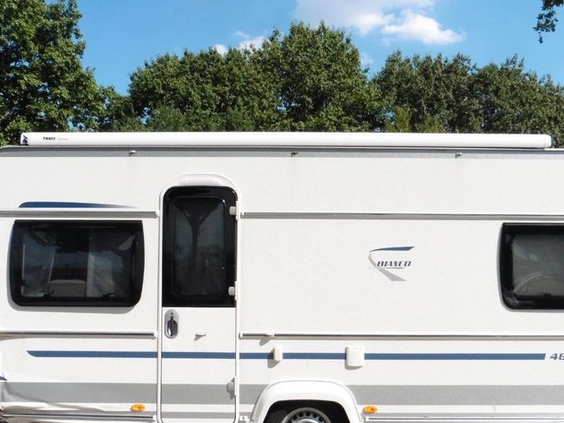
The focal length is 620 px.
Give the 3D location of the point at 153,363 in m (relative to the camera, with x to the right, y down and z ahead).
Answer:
(-1.07, 1.28, 5.24)

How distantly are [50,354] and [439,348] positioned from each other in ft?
10.8

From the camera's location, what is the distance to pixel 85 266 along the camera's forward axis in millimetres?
5464

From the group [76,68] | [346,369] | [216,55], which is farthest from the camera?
[216,55]

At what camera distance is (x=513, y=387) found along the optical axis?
4.95 metres

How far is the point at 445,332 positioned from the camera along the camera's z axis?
502 centimetres

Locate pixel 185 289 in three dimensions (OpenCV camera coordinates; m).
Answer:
(-0.81, 0.66, 5.30)

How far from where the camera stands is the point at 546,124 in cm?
3349

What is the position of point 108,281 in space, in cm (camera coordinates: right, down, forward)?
(-148, 60, 541)

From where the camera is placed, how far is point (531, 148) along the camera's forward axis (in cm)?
521

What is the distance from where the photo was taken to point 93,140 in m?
5.63

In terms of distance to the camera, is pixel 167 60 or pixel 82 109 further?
pixel 167 60

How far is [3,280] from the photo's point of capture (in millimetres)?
5521

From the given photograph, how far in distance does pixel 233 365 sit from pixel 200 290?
688mm

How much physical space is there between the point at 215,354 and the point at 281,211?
4.35 feet

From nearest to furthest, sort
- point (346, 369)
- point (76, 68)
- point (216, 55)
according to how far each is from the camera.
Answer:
point (346, 369) → point (76, 68) → point (216, 55)

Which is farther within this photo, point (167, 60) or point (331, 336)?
point (167, 60)

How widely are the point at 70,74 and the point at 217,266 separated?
17033 mm

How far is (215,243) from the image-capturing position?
533cm

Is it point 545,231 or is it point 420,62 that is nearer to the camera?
point 545,231

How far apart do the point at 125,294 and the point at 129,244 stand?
1.40ft

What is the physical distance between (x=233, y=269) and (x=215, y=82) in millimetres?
25870

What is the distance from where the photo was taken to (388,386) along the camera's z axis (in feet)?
16.5
